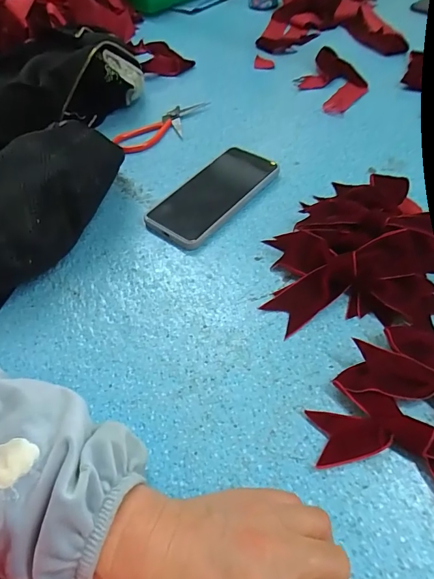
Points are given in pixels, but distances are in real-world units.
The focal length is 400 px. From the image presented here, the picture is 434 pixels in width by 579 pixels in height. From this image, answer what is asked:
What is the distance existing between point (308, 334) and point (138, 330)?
15.2cm

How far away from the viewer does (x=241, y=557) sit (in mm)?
198

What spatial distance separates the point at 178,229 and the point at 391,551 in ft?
1.063

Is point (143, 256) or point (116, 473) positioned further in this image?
point (143, 256)

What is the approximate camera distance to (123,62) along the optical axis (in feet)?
1.880

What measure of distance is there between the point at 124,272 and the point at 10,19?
20.71 inches

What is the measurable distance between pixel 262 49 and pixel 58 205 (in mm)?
507

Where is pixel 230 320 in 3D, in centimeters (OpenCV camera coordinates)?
(1.2, 2.8, 36.3)

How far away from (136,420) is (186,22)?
816mm

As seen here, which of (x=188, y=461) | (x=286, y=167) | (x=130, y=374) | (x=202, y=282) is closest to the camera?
(x=188, y=461)

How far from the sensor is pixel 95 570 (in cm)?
20.9

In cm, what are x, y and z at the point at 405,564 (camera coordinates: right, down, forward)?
(11.5, 16.8, 24.4)

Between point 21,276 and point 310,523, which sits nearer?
point 310,523

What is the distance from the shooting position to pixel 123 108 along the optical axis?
0.594 m

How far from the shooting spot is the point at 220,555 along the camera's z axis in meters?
0.199

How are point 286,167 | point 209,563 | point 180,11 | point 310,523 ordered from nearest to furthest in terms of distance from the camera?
point 209,563
point 310,523
point 286,167
point 180,11

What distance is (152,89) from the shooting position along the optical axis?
0.657m

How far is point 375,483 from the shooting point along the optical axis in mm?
272

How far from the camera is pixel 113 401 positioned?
1.061ft

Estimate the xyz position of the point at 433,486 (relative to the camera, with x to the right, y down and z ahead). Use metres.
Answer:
(0.146, 0.133, 0.270)

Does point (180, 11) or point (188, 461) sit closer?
point (188, 461)

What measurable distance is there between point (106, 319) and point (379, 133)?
0.409 metres

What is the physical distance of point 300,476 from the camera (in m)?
0.278
